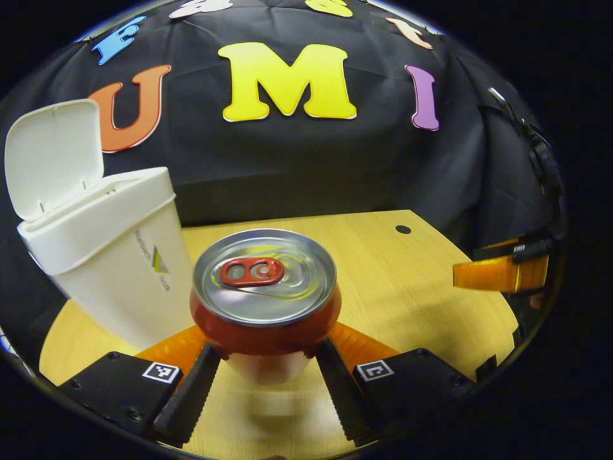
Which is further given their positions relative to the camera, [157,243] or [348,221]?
[348,221]

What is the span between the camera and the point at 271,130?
0.439m

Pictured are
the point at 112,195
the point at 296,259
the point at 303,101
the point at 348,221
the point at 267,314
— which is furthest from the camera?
the point at 348,221

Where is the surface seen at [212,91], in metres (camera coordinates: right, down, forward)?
(-0.206, -0.387, 0.348)

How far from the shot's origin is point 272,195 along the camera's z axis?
561mm

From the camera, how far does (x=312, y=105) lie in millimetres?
425

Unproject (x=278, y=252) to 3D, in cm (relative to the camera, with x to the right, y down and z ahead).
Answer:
(-1.3, 1.2, 9.3)

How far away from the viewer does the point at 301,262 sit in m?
0.090

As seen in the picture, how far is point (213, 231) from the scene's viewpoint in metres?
0.573

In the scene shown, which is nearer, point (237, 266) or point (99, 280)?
point (237, 266)

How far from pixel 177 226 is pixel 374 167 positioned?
21.59 inches

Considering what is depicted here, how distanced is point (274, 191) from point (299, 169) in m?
0.098

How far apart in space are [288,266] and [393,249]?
1.604 ft

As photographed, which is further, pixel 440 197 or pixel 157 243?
pixel 440 197

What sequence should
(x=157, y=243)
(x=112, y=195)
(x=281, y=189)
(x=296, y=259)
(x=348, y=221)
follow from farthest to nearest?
1. (x=348, y=221)
2. (x=281, y=189)
3. (x=157, y=243)
4. (x=112, y=195)
5. (x=296, y=259)

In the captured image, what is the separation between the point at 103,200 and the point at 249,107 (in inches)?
16.53

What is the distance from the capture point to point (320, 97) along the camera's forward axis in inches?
16.39

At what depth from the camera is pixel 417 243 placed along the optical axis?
53.6 cm

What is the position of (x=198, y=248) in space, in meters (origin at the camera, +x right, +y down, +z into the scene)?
(-0.292, 0.058, 0.500)

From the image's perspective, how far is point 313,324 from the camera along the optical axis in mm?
78

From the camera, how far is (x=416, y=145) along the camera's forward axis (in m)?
0.549

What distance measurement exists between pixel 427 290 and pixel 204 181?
612mm

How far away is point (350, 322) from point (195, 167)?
52.3 cm
